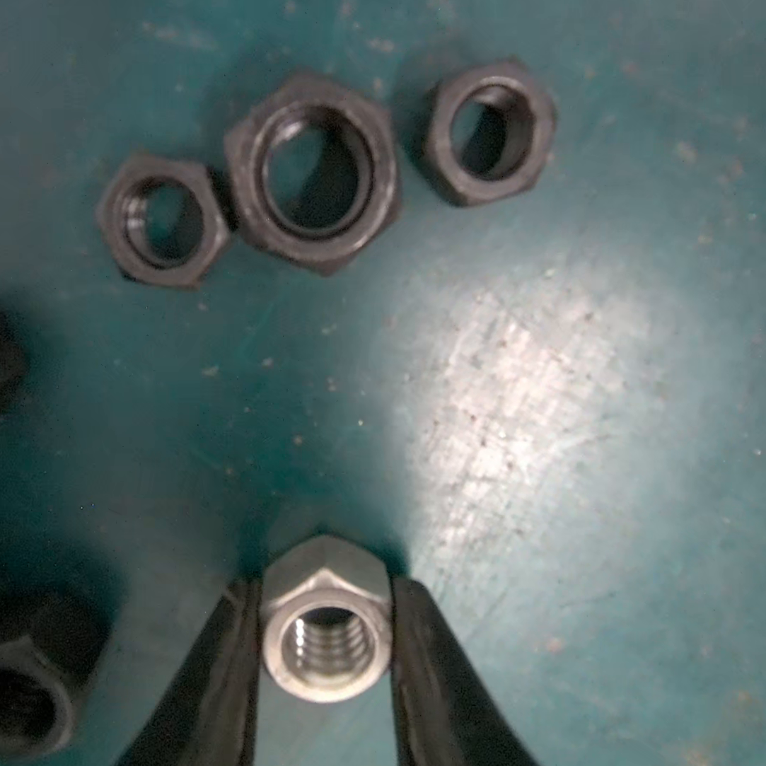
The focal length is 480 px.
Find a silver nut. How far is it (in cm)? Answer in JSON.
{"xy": [329, 589], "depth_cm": 8.2}
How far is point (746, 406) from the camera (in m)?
0.087
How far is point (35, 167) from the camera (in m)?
0.072
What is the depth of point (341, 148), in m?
0.074
